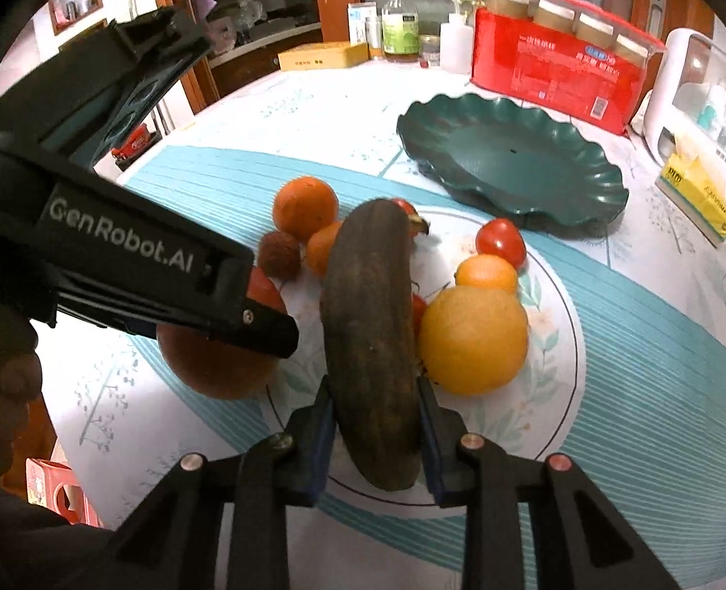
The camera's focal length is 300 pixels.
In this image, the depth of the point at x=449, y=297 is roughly 128 millimetres.
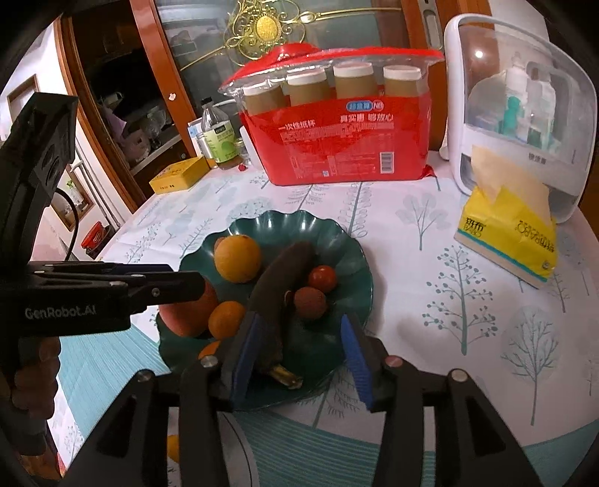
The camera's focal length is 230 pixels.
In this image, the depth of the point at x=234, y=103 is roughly 407 millimetres.
